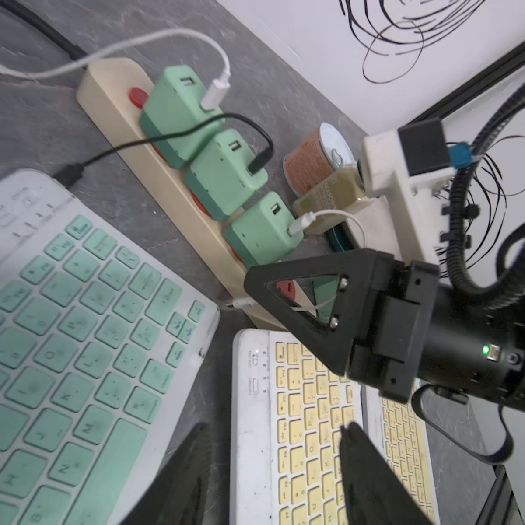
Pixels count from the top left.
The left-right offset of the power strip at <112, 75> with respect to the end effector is 114 millimetres left.
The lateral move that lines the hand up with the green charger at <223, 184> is 36 millimetres left.
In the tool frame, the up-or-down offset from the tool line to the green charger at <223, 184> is 44 millimetres up.
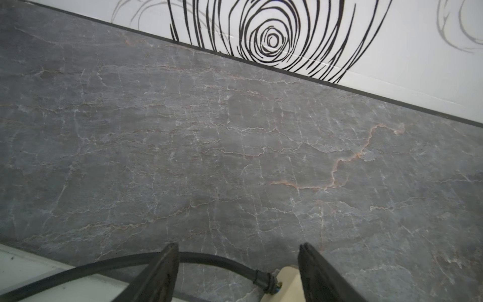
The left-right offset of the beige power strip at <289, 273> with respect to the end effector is 42 millimetres right.
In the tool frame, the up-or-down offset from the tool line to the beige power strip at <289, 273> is 61 millimetres down.
